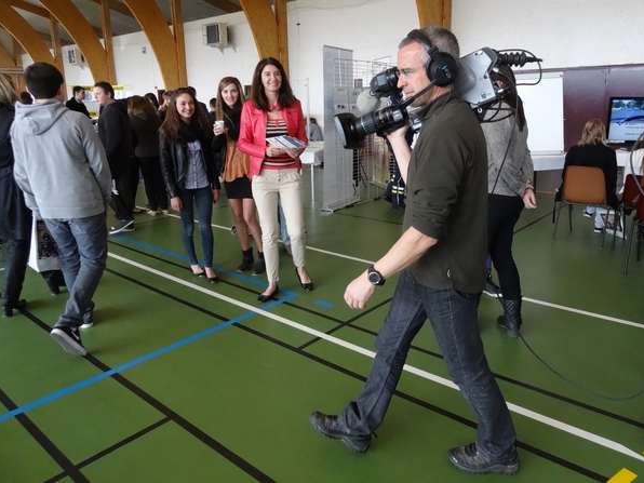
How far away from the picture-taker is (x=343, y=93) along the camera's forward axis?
625 cm

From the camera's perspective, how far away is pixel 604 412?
227 centimetres

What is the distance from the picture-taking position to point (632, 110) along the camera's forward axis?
643 centimetres

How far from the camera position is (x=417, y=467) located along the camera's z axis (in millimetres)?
1944

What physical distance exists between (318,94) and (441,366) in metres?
9.28

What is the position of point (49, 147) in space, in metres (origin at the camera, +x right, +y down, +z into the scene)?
(-1.45, -0.50, 2.66)

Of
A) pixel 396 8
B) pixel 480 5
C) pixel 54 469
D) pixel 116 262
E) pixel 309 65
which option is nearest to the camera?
pixel 54 469

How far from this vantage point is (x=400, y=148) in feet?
5.89

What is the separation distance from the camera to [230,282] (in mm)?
4031

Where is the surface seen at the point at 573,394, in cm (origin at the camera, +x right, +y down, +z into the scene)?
(121, 74, 241)

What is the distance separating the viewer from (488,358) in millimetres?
2764

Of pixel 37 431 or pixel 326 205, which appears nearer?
pixel 37 431

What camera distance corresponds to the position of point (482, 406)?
1.71 meters

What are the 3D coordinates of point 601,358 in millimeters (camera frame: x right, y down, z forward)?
(1538, 643, 2750)

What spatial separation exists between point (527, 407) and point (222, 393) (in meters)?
1.46

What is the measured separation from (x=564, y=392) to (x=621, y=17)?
623 centimetres

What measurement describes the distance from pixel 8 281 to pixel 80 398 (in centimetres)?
140

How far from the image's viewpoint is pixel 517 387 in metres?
2.48

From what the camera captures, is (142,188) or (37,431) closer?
(37,431)

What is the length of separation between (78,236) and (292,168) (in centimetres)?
139

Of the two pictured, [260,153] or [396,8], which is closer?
[260,153]

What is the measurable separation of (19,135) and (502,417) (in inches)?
107

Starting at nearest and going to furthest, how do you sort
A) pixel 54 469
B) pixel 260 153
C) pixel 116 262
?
pixel 54 469 → pixel 260 153 → pixel 116 262
